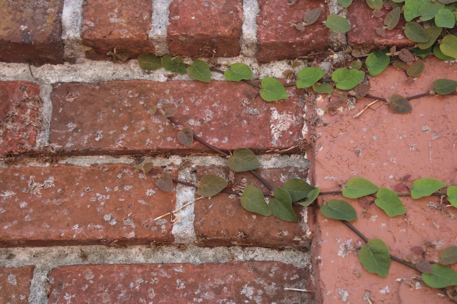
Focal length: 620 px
Edge to edge, the heart-shaped leaf located at (375, 257) spans 2.1 cm.
The physical length of the red brick located at (182, 282) comes to roughly 20.0 cm.
The maximum extent of the green leaf located at (338, 210) is roughly 2.8 cm.
